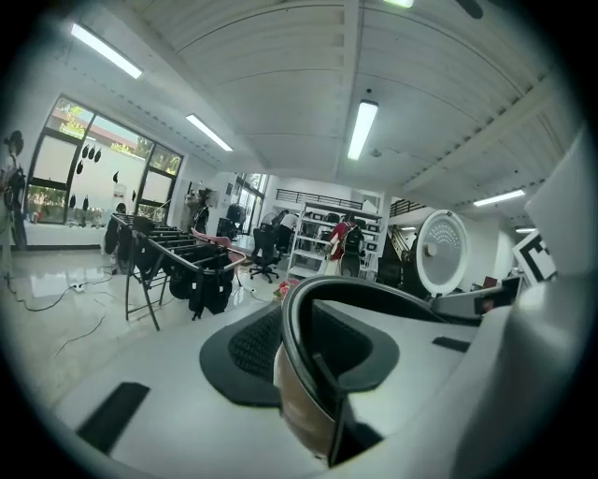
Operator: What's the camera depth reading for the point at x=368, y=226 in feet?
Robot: 10.2
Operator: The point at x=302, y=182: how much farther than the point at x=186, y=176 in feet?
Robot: 5.8
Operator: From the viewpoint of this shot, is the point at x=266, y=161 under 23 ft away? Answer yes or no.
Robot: Yes.
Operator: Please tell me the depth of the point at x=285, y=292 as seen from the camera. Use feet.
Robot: 1.5
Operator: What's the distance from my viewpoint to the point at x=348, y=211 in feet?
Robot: 10.5
